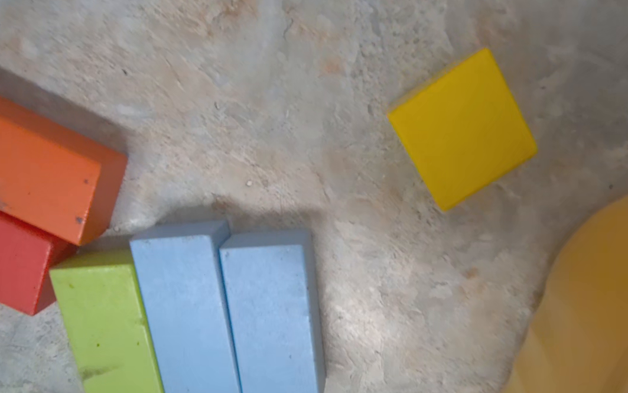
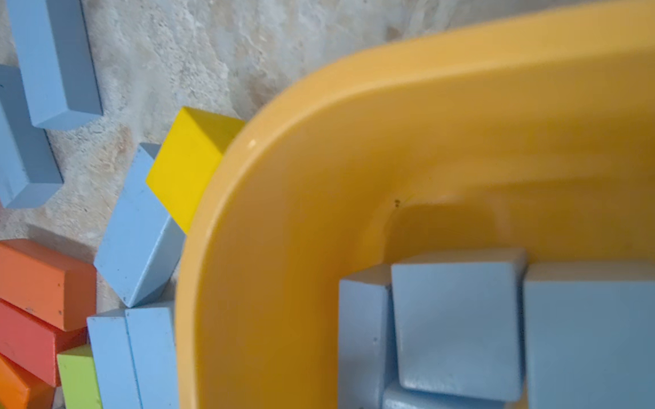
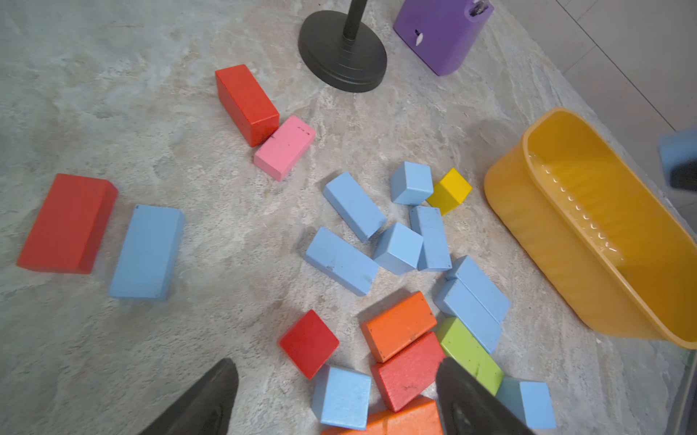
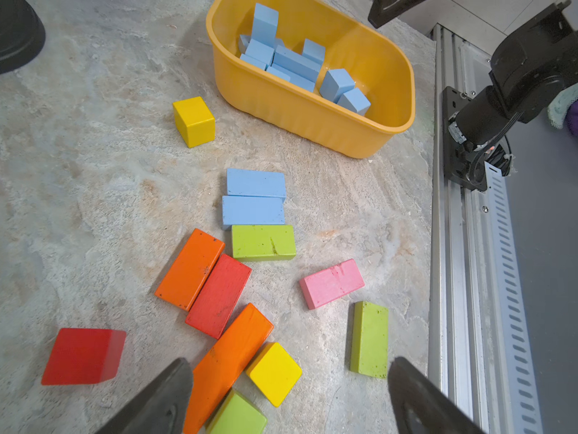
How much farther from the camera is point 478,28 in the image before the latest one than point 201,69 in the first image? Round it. 17cm
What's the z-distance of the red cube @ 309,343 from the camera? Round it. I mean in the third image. Approximately 15cm
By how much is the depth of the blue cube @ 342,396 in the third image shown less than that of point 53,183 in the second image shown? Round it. 7cm
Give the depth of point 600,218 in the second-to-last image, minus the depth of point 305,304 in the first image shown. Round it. 17cm
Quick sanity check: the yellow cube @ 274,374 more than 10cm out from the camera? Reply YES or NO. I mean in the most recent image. YES
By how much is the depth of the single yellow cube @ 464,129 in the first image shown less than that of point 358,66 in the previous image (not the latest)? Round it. 18cm
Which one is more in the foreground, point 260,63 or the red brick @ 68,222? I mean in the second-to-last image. The red brick @ 68,222
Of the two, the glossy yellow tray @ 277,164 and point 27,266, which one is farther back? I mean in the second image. Point 27,266
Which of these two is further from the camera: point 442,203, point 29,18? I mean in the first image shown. Point 29,18
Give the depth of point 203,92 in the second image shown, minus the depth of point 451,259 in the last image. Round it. -12cm
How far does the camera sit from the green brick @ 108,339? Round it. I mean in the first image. Approximately 16cm
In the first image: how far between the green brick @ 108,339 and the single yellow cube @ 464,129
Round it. Approximately 14cm
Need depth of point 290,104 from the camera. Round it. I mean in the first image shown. Approximately 14cm
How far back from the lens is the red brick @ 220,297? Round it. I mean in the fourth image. Approximately 19cm
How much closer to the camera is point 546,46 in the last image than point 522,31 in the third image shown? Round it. 21cm
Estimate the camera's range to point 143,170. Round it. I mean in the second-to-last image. Approximately 19cm
